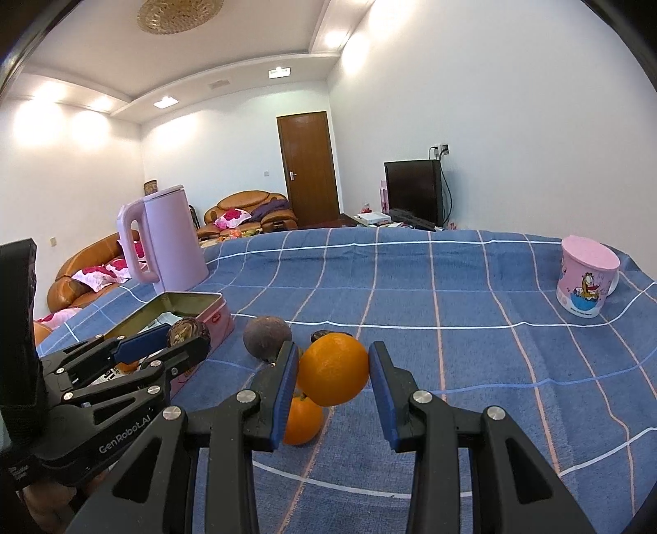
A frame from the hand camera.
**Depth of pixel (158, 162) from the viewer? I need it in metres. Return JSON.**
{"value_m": 3.3}

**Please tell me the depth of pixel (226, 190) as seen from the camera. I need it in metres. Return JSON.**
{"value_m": 3.8}

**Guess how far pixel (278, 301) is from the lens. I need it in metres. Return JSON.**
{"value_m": 0.4}

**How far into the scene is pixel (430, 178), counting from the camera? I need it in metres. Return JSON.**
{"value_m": 1.4}

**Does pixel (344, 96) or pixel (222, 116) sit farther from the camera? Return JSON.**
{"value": "pixel (222, 116)"}

